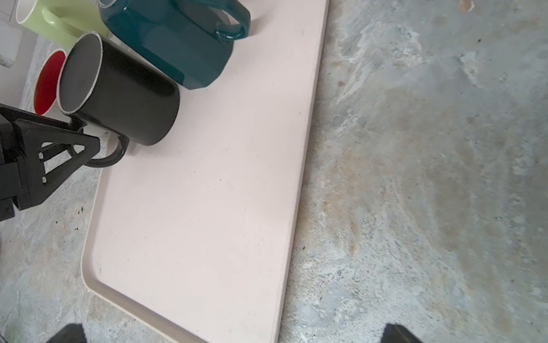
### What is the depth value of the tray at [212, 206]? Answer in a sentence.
The depth is 28.5 cm.

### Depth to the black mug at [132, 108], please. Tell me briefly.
Roughly 29.2 cm.

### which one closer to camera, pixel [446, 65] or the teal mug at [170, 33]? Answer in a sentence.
Pixel [446, 65] is nearer the lens.

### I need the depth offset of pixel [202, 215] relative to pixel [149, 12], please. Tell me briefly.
Around 5.4 cm deeper.

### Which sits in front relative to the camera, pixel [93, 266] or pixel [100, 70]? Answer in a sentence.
Pretty sure it's pixel [100, 70].

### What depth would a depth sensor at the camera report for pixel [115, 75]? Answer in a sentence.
I'd say 26.4 cm.

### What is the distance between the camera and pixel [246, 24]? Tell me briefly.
27.2 cm, roughly.

